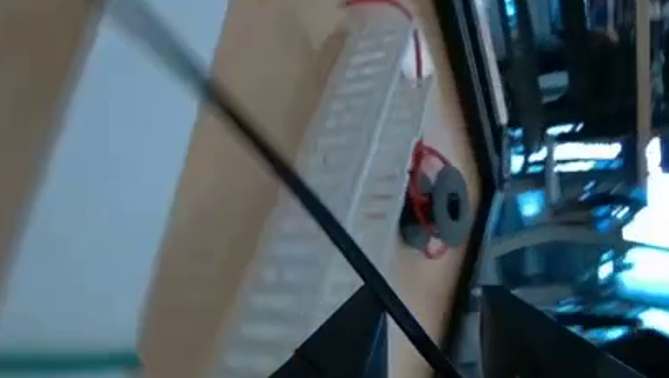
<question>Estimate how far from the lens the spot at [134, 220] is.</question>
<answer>Looks like 20.5 centimetres.</answer>
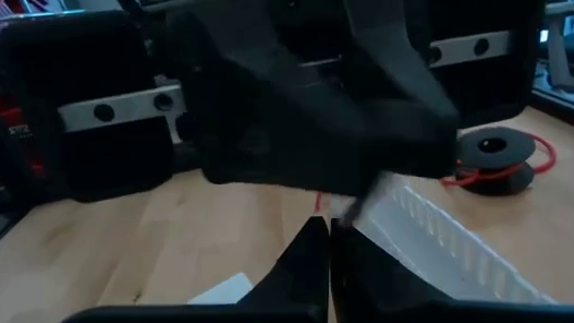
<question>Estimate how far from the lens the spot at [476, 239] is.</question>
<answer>Looks like 22.4 centimetres.</answer>
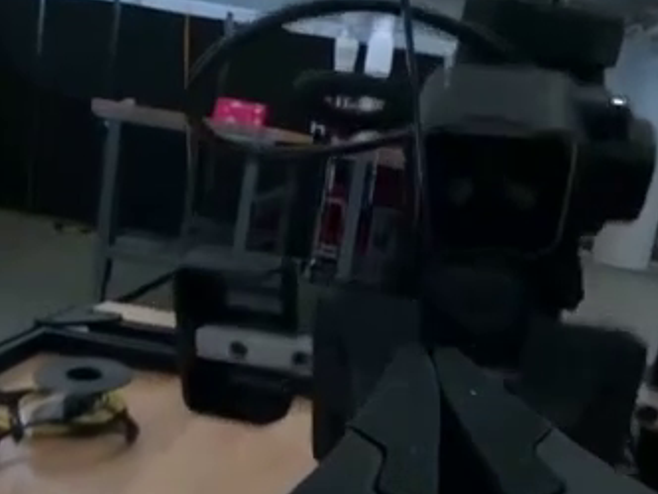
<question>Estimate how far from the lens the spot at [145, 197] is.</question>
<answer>Looks like 388.4 centimetres.</answer>
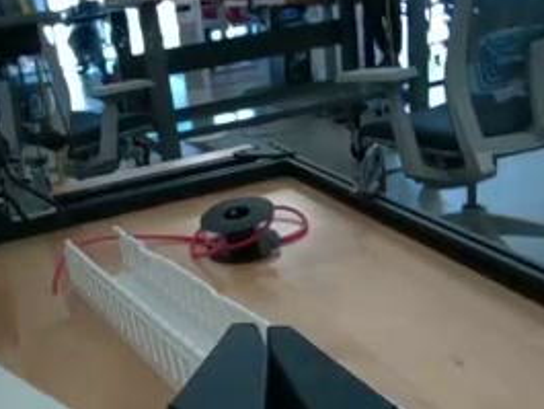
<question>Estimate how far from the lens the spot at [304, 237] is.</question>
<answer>Looks like 63.9 centimetres.</answer>
